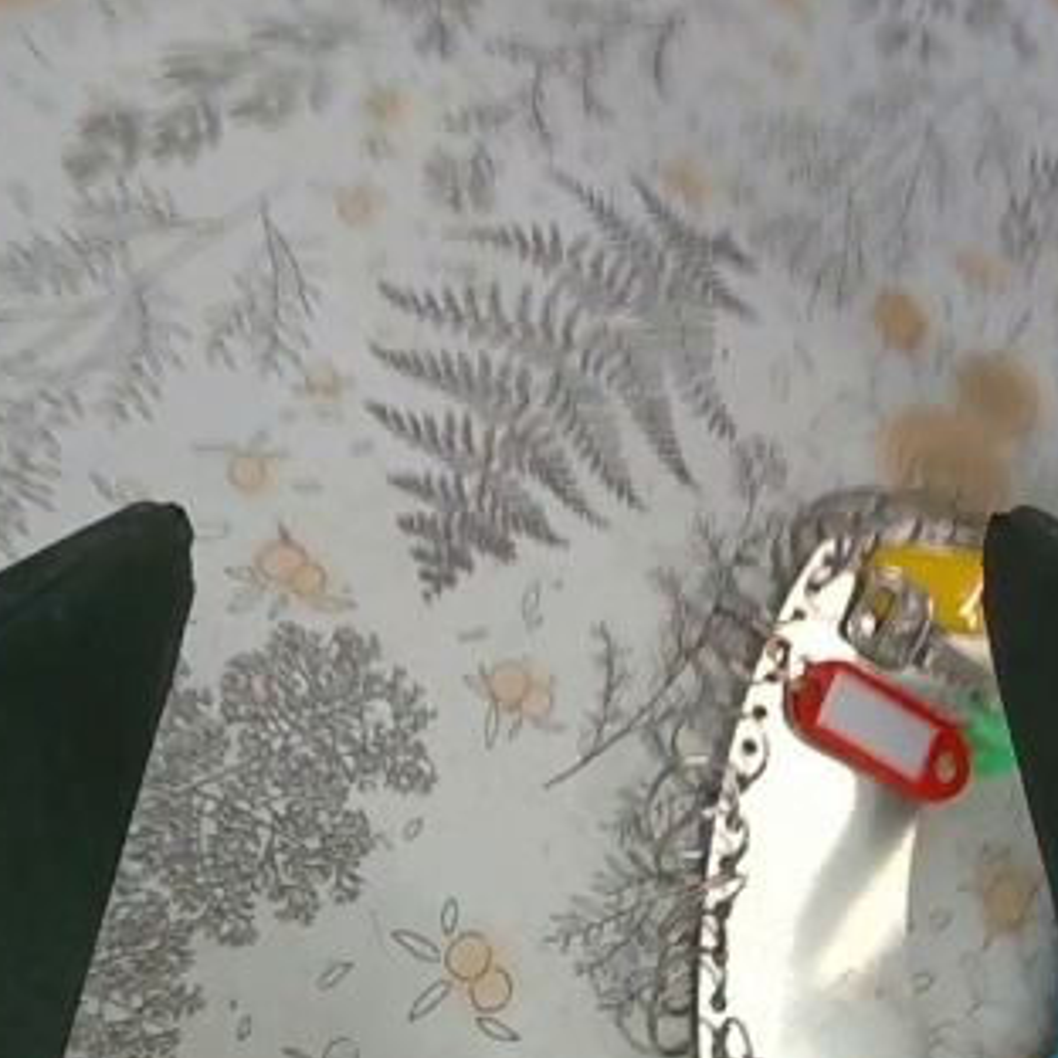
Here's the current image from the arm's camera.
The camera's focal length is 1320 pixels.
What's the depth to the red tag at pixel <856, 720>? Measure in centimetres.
The z-distance from the camera to the red tag at pixel <856, 720> is 32.3 centimetres.
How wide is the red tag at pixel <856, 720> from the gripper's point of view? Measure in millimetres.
A grasp on the red tag at pixel <856, 720> requires a jaw opening of about 23 millimetres.
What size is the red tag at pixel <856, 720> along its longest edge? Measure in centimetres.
The maximum extent of the red tag at pixel <856, 720> is roughly 4.9 centimetres.
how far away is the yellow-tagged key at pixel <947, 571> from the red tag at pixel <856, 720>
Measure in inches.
The distance from the red tag at pixel <856, 720> to the yellow-tagged key at pixel <947, 571> is 2.1 inches.
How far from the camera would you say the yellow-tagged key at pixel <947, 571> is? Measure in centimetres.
The yellow-tagged key at pixel <947, 571> lies at roughly 35.2 centimetres from the camera.
